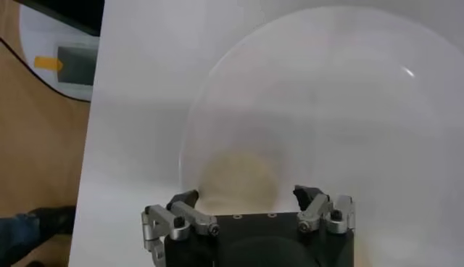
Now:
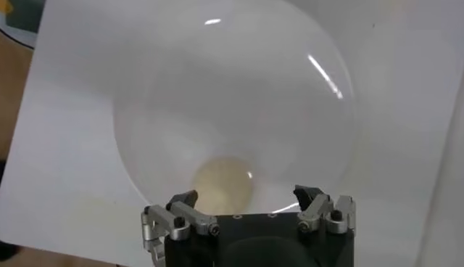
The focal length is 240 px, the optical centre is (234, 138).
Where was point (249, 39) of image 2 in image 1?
[334, 67]
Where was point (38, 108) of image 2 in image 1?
[98, 183]
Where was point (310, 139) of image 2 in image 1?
[433, 184]
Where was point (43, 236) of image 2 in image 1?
out of view
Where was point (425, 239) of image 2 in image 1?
out of view
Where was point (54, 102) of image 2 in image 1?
[113, 174]
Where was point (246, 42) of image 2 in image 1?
[331, 71]
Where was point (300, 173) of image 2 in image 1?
[426, 230]
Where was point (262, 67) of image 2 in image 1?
[355, 100]
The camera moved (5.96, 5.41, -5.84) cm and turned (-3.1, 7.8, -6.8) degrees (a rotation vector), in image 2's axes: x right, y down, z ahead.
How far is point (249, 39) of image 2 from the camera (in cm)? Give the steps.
Match in image 1: (334, 67)
Lens distortion: small
Without the rotation = (334, 67) rotated by (3.1, -7.8, 6.8) degrees = (307, 67)
Disparity in x = 307 − 249 = 58 px
Pixels from centre = 307 − 234 = 73 px
Depth = (focal length × move right − pixels from centre × move ahead) ÷ disparity = (240 × 5.96 − 73 × (-5.84)) ÷ 58 = (1430.4 − (-426.32)) ÷ 58 = 1856.72 ÷ 58 = 32.0 cm
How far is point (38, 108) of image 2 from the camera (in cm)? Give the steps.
Match in image 1: (98, 183)
Lens distortion: small
Without the rotation = (98, 183) rotated by (3.1, -7.8, 6.8) degrees = (48, 153)
Disparity in y = 153 − 108 = 45 px
Pixels from centre = 153 − 138 = 15 px
Depth = (focal length × move down − pixels from centre × move ahead) ÷ disparity = (240 × 5.41 − 15 × (-5.84)) ÷ 45 = (1298.4 − (-87.6)) ÷ 45 = 1386 ÷ 45 = 30.8 cm
